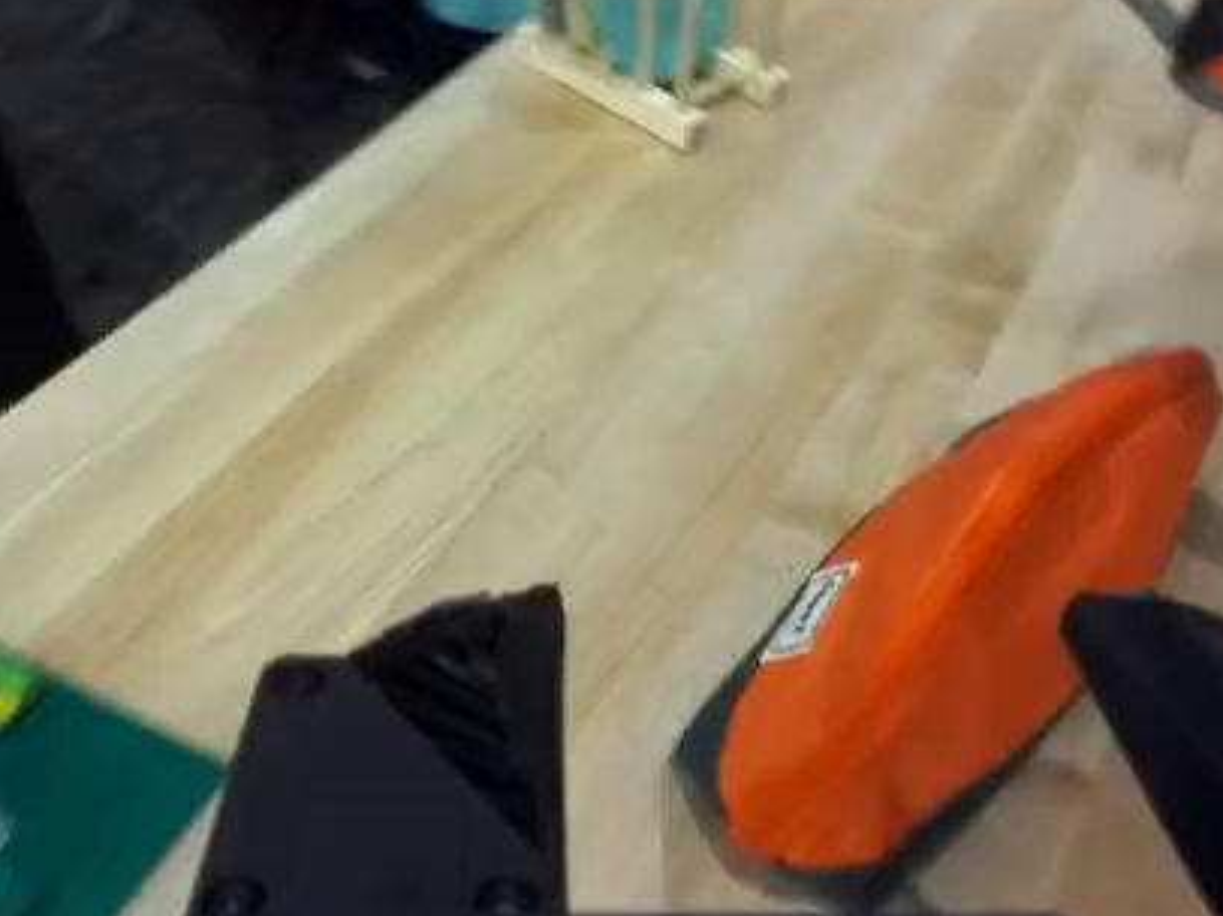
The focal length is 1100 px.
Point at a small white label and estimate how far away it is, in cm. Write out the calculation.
Position in the image: (793, 640)
Opposite edges: (781, 659), (838, 564)
Size in pixels = sqrt((838 - 781)**2 + (659 - 564)**2) = 111 px
True size ~ 3.2 cm
Depth = focal length * true size / size in pixels = 1100 * 3.2 / 111 = 31.7 cm
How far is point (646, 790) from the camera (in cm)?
34.2
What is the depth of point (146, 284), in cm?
180.7
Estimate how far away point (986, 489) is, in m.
0.288
